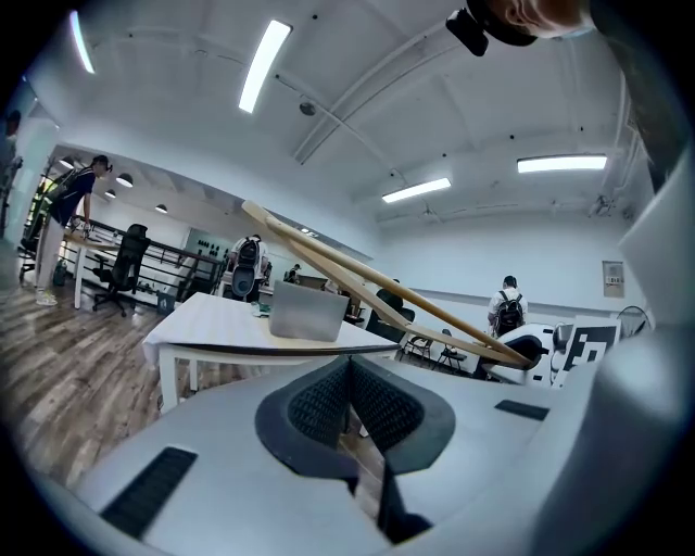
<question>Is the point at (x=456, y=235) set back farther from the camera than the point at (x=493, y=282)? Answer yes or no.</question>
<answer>Yes</answer>
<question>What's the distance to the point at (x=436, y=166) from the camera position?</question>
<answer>2.47 metres</answer>
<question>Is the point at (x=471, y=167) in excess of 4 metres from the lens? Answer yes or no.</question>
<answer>No</answer>
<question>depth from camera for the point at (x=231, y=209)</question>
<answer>5.50 metres</answer>
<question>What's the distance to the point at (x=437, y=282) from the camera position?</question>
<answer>3.49 metres</answer>
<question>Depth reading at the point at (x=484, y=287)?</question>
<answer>2.77 metres</answer>
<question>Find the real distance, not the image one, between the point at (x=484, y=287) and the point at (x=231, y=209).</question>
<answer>8.43 metres</answer>
